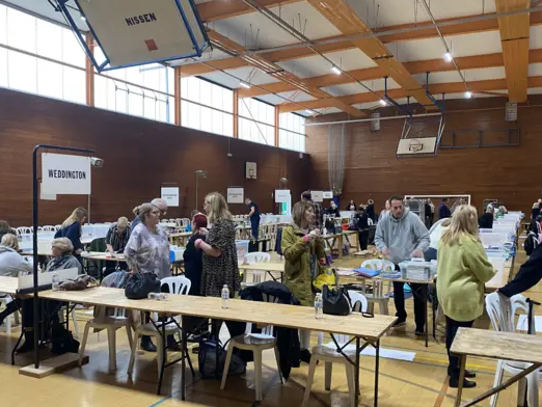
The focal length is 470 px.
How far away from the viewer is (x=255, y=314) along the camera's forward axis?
3285 millimetres

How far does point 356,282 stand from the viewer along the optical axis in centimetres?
788

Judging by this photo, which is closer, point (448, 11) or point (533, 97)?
point (448, 11)

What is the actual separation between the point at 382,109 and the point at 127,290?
1809cm

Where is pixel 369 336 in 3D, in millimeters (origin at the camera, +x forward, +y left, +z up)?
(2750, -574, -782)

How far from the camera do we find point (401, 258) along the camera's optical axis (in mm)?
5322

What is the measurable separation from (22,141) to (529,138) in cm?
1699

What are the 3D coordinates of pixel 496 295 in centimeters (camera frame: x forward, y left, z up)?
(336, -160, -65)

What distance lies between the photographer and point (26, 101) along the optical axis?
9.80 meters

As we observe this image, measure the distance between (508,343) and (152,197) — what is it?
11.6m

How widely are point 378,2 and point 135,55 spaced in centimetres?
722

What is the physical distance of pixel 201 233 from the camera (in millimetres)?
4230

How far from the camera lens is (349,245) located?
13160 mm

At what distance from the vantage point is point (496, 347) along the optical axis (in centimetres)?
250

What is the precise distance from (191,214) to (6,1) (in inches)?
287

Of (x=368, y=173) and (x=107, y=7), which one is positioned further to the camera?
(x=368, y=173)

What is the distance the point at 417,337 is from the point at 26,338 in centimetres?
399

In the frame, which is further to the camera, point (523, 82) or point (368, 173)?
point (368, 173)

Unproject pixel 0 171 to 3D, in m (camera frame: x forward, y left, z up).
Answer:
(9.33, 5.38, 0.63)

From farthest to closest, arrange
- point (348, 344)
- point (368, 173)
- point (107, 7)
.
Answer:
point (368, 173) > point (107, 7) > point (348, 344)

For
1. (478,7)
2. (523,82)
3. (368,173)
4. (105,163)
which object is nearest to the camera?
(478,7)

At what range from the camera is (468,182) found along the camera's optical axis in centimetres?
1880

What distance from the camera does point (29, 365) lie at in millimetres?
4044
